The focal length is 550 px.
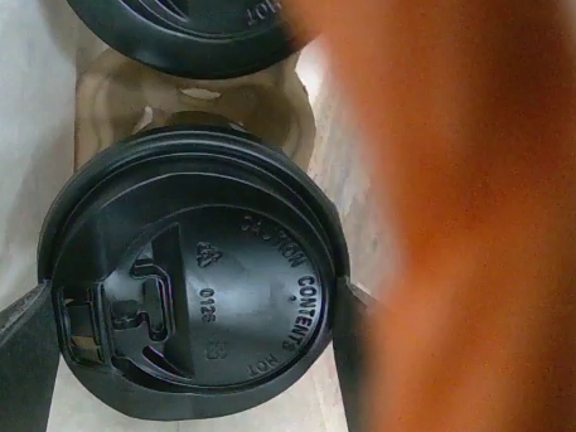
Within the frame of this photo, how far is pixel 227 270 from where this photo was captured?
0.452 feet

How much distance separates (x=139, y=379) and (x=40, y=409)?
0.100ft

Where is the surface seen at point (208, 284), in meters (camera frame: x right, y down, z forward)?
(-0.021, 0.017, 0.138)

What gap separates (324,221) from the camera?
144 millimetres

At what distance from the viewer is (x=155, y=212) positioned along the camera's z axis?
0.430ft

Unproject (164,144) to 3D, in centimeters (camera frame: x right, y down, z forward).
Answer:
(-3.1, -1.8, 13.3)

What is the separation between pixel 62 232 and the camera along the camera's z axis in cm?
13.0

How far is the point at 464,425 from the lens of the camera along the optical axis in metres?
0.080

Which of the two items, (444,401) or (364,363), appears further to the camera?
(364,363)

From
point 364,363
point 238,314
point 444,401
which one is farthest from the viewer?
point 238,314

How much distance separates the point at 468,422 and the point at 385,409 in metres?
0.031

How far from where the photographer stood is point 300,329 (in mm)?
144

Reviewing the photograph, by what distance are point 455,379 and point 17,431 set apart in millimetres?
82

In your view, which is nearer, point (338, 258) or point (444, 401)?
point (444, 401)

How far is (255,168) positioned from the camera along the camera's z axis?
0.137m

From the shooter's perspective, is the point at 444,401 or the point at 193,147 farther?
the point at 193,147

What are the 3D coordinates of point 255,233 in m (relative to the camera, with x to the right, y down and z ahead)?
(-0.009, 0.004, 0.137)

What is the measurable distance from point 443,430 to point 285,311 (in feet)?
0.205

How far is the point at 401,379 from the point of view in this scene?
101mm

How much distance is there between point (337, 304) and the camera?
5.60 inches

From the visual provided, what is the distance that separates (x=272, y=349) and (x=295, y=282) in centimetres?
1.9

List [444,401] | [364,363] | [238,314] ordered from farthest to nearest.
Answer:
[238,314]
[364,363]
[444,401]
